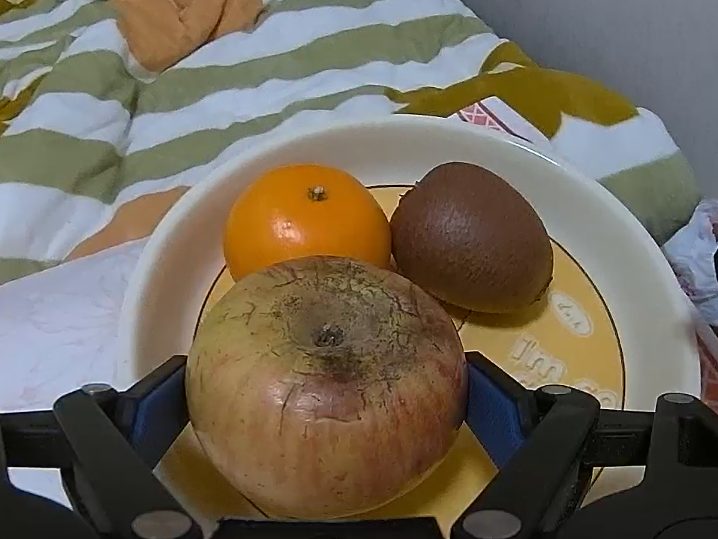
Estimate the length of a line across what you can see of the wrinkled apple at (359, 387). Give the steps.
Actual size ≈ 6.6 cm
Edges: (186, 387), (467, 387)
Apparent size = 467 − 186 = 281 px
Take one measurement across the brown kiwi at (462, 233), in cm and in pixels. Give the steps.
Actual size ≈ 6.4 cm
Edges: (406, 193), (545, 292)
Apparent size = √((545 − 406)² + (292 − 193)²) = 171 px
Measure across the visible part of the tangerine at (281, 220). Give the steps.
Actual size ≈ 5.6 cm
Edges: (225, 225), (385, 213)
Apparent size = √((385 − 225)² + (225 − 213)²) = 160 px
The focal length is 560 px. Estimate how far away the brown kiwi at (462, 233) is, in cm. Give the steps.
Depth = focal length × actual size ÷ apparent size = 560 × 6.4 ÷ 171 = 21.0 cm
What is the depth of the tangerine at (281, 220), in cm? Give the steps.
Depth = focal length × actual size ÷ apparent size = 560 × 5.6 ÷ 160 = 19.6 cm
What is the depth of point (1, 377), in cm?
19.6
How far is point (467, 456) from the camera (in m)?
0.171
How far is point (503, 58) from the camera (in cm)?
58.6
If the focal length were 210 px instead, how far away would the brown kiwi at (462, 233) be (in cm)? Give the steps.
Depth = focal length × actual size ÷ apparent size = 210 × 6.4 ÷ 171 = 7.9 cm
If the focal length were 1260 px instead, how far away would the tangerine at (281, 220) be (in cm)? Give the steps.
Depth = focal length × actual size ÷ apparent size = 1260 × 5.6 ÷ 160 = 44.1 cm
